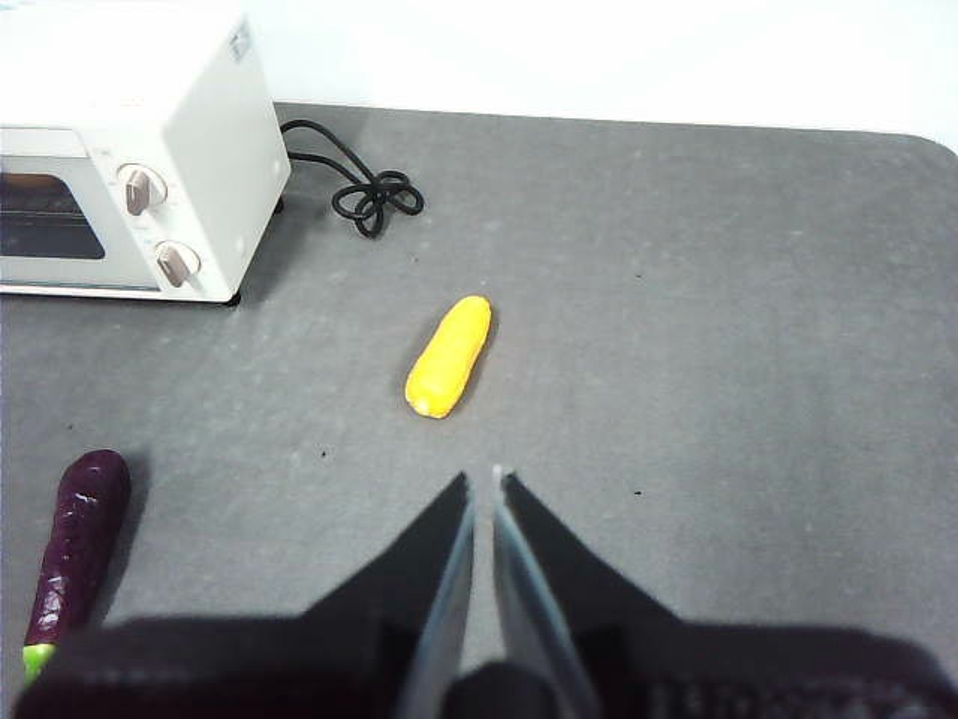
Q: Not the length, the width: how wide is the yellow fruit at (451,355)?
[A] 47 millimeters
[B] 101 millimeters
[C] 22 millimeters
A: A
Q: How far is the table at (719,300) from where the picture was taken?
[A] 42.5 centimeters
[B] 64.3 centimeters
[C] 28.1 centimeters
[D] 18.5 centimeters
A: B
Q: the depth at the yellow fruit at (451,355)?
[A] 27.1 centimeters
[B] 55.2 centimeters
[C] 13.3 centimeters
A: B
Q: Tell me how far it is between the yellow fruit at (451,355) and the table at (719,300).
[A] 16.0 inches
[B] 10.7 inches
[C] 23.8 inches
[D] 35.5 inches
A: B
